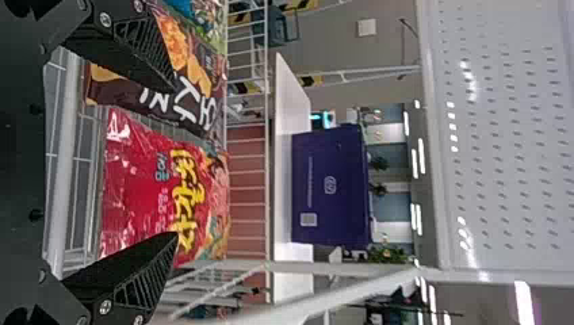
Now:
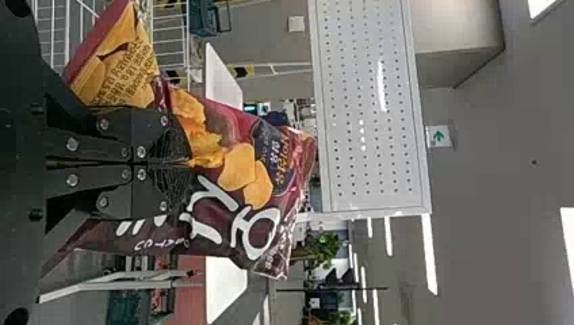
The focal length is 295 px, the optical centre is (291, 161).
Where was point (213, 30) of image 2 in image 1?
[281, 40]
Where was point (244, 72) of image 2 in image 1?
[311, 81]
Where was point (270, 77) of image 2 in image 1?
[339, 85]
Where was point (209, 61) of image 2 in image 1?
[279, 72]
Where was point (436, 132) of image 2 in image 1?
hidden
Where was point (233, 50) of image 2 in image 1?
[302, 60]
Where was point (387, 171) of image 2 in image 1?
[539, 218]
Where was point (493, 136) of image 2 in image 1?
out of view
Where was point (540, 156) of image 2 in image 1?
out of view
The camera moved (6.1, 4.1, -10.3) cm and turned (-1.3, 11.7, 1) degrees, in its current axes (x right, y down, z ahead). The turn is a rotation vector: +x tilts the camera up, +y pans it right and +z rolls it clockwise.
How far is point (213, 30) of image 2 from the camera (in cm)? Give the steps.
In image 1: (281, 40)
Lens distortion: small
With the camera's turn undone = (281, 40) rotated by (1.3, -11.7, -1) degrees = (217, 29)
Parallax in x = 217 − 213 = 4 px, too small to triangulate
Depth by eye ≈ 203.8 cm
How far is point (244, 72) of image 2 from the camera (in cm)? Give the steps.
In image 1: (311, 81)
Lens distortion: small
With the camera's turn undone = (311, 81) rotated by (1.3, -11.7, -1) degrees = (249, 73)
Parallax in x = 249 − 244 = 5 px, too small to triangulate
Depth by eye ≈ 238.4 cm
